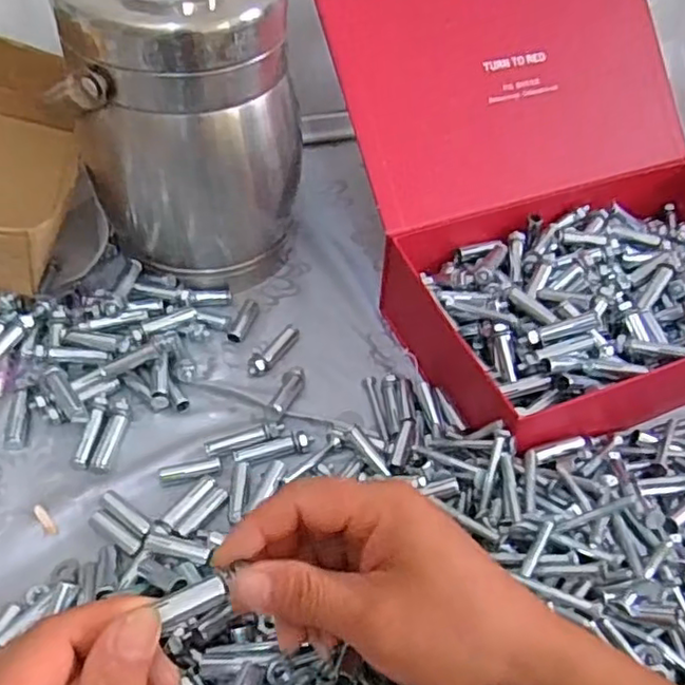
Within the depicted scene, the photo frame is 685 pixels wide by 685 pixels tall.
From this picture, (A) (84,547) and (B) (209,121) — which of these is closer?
(A) (84,547)

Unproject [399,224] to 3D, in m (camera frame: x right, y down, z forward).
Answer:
(0.043, -0.087, 0.496)

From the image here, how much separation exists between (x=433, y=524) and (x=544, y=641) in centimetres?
6.3

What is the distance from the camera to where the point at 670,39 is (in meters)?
0.642

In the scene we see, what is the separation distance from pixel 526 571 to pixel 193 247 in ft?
1.137

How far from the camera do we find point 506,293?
0.482 meters

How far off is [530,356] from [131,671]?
1.005 ft

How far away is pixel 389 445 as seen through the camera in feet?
1.447

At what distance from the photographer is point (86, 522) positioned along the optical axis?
41.7cm

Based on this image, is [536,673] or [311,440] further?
[311,440]

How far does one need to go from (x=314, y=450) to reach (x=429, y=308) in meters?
0.126

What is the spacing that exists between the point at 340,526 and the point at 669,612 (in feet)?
0.600

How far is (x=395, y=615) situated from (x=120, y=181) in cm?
36.7

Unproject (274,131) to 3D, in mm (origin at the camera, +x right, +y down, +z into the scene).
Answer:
(-49, -155, 499)

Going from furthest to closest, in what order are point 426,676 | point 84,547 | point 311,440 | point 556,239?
point 556,239, point 311,440, point 84,547, point 426,676

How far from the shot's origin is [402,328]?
528mm

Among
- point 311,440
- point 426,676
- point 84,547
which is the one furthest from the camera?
point 311,440

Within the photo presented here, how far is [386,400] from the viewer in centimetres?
48.1

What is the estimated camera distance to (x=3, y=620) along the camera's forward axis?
1.222ft

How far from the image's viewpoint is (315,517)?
279 mm

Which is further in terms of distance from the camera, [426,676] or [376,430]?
[376,430]

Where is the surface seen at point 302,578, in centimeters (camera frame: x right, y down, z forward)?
(-1.6, 9.6, 27.0)

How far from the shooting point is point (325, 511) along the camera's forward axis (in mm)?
279
